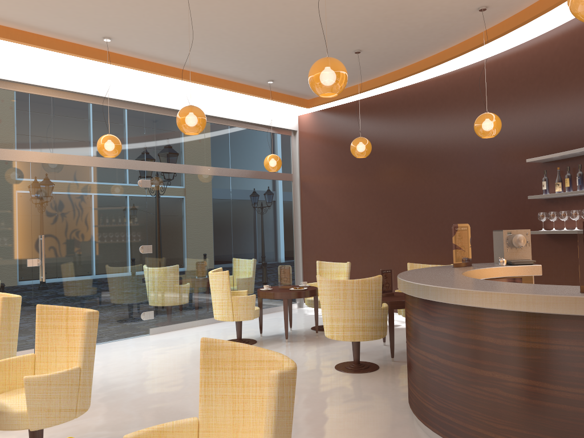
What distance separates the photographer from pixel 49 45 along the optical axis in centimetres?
626

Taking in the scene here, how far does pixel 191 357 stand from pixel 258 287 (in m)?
3.17

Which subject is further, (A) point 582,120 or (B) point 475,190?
(B) point 475,190

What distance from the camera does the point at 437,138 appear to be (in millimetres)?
7728

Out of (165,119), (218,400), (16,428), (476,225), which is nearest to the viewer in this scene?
(218,400)

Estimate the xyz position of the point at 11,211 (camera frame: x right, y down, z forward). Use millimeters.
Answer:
(-3531, -97, 6358)

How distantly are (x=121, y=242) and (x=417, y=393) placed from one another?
5104 millimetres

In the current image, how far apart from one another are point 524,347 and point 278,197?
7.10 meters

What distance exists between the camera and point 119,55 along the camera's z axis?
6.92 meters

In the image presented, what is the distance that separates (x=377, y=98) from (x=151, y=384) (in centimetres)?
589

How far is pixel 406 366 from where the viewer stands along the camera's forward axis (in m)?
5.44

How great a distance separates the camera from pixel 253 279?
30.0 feet

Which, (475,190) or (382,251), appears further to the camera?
(382,251)

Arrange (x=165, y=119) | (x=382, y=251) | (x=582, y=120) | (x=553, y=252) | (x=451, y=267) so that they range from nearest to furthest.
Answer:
(x=451, y=267), (x=582, y=120), (x=553, y=252), (x=165, y=119), (x=382, y=251)

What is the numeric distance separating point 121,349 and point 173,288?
56.5 inches

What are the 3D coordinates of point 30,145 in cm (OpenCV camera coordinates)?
(-339, -96, 655)

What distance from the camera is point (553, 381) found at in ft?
9.03

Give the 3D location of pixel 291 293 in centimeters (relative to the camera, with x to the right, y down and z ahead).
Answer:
(-1, 101, 686)

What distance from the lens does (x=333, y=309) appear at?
5240 mm

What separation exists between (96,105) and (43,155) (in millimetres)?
1067

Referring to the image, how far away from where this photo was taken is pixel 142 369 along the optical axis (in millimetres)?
5661

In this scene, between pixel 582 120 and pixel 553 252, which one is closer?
pixel 582 120

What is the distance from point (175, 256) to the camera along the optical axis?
8028mm
